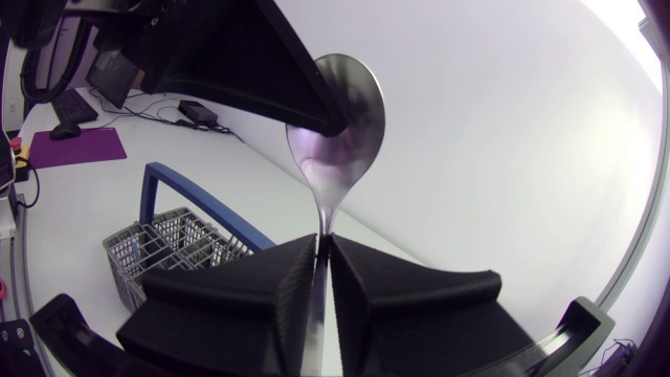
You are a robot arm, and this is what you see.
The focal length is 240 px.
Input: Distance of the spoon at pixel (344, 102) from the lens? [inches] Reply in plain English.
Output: The spoon at pixel (344, 102) lies at roughly 4.0 in from the camera.
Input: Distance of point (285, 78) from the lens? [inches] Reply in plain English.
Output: Point (285, 78) lies at roughly 3.3 in from the camera.
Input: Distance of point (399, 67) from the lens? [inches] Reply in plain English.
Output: Point (399, 67) lies at roughly 27.2 in from the camera.
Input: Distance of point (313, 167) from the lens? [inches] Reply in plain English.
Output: Point (313, 167) lies at roughly 4.2 in from the camera.
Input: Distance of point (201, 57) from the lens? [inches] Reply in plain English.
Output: Point (201, 57) lies at roughly 2.8 in from the camera.
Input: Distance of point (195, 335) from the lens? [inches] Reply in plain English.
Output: Point (195, 335) lies at roughly 1.3 in from the camera.
